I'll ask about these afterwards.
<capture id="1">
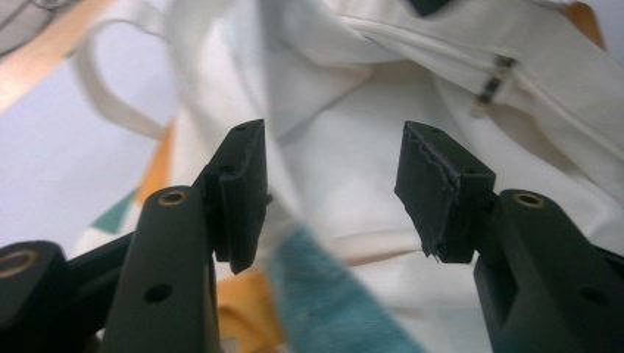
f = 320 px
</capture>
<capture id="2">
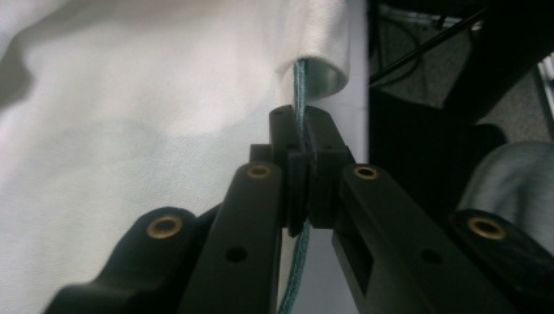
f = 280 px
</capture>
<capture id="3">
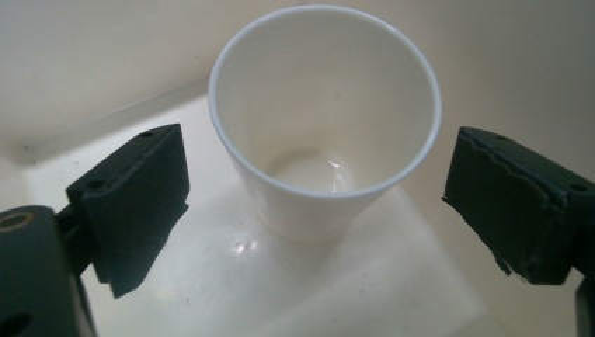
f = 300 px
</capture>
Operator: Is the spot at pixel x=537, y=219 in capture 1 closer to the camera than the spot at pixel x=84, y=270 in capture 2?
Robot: yes
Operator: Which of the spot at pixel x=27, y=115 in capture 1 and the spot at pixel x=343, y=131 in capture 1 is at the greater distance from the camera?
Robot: spot at pixel x=27, y=115 in capture 1
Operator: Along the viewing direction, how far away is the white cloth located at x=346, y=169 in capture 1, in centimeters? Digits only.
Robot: 22.3
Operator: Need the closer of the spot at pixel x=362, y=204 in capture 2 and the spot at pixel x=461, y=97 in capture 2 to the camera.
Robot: spot at pixel x=362, y=204 in capture 2
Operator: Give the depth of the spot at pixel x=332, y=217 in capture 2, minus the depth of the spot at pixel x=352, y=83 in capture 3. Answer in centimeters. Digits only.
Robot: -4.3
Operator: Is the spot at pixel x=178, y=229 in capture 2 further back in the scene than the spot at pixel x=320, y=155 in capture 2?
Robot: no
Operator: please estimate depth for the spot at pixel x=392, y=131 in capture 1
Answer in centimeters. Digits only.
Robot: 23.4
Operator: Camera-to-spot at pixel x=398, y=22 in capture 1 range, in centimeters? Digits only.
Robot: 19.0
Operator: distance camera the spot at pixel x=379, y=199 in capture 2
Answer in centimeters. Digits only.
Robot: 7.0
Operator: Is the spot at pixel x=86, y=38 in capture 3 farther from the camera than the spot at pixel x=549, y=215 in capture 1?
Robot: yes
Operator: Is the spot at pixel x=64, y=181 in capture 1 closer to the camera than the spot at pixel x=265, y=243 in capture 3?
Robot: no
